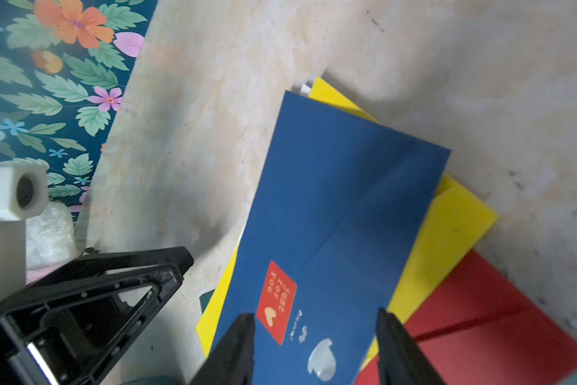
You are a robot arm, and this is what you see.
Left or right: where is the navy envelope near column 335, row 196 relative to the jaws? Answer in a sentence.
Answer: Aligning the TCP with the navy envelope near column 335, row 196 requires a shift to the right.
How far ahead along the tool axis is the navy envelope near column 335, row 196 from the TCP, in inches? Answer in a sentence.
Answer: Moving straight along its axis, the tool tip reaches the level of the navy envelope near column 335, row 196 after 1.8 inches.
